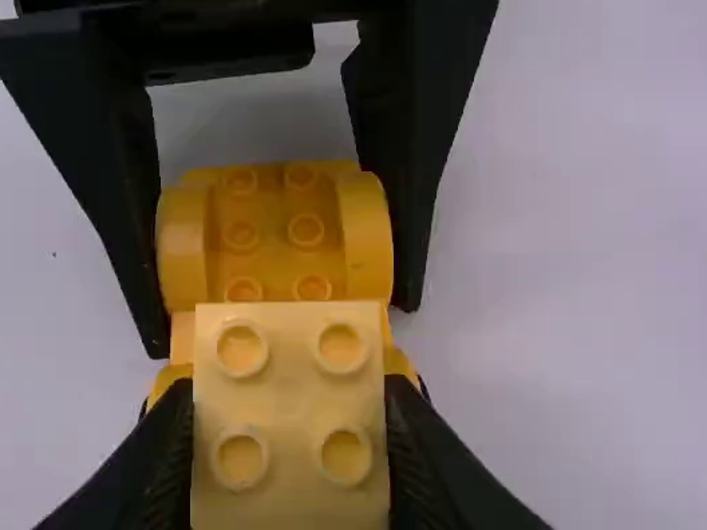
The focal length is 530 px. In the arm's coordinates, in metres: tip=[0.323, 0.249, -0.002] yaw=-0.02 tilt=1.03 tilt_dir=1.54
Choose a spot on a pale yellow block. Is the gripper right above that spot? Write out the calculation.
Pale yellow block: at (292, 416)
Where the gripper would land: (297, 407)
Error right in the image: about -0.001 m
Error up in the image: about -0.003 m
Image right, in the arm's axes = (cos(yaw), sin(yaw)) = (cos(-0.02), sin(-0.02)) = (1.000, -0.020)
Image up, in the arm's axes = (-sin(yaw), cos(yaw)) = (0.020, 1.000)
Move = error right * image right + error up * image up = -0.001 * (1.000, -0.020) + (-0.003) * (0.020, 1.000) = (-0.001, -0.003) m
New position = tip + move = (0.323, 0.249) + (-0.001, -0.003) = (0.322, 0.246) m
Length of the move = sqrt((-0.001)^2 + (-0.003)^2) = 0.003 m
Lined up (within 0.02 m)? 0.003 < 0.02, so yes
